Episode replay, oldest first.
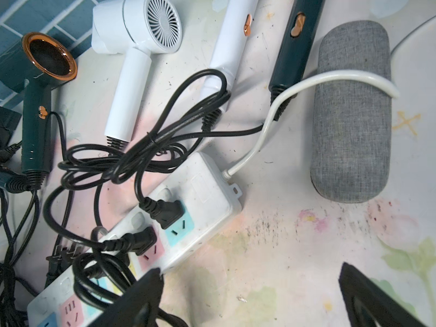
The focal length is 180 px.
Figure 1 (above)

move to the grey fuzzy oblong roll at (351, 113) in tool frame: 0.087 metres to the right, 0.058 metres up and 0.095 metres forward
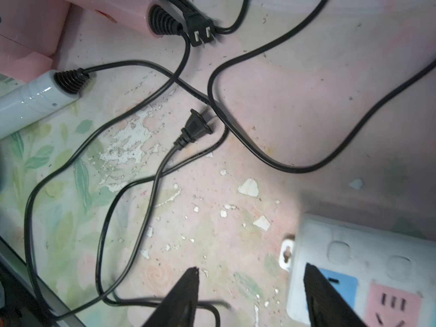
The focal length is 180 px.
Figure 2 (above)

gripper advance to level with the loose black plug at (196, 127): 0.123 metres
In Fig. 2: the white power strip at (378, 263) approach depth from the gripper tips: 0.031 metres
